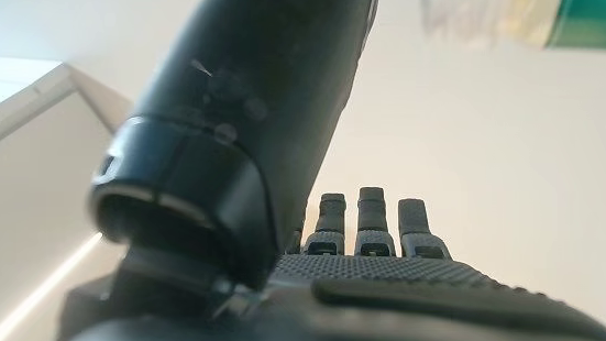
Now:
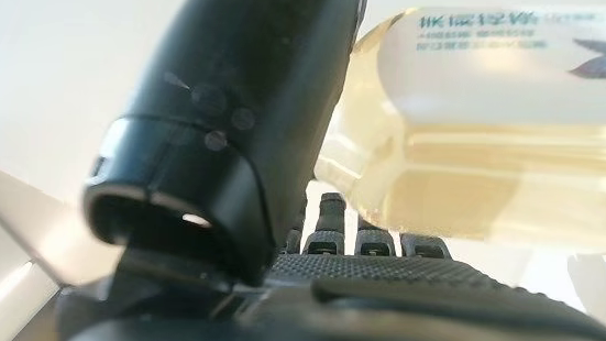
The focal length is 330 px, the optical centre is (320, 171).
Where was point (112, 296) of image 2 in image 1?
on the gripper
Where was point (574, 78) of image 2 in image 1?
out of view
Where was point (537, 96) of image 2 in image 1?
out of view
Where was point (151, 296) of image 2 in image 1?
on the gripper
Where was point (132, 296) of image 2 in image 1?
on the gripper
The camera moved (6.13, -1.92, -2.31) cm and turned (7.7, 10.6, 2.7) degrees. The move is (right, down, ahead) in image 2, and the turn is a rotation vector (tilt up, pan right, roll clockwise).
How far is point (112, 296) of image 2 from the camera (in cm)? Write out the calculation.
Same point in image 1: it moves with the camera, so can't triangulate
Depth by eye ≈ 5.6 cm
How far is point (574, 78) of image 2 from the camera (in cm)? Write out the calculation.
Same point in image 1: out of view, so can't triangulate
Depth by eye ≈ 8.1 cm
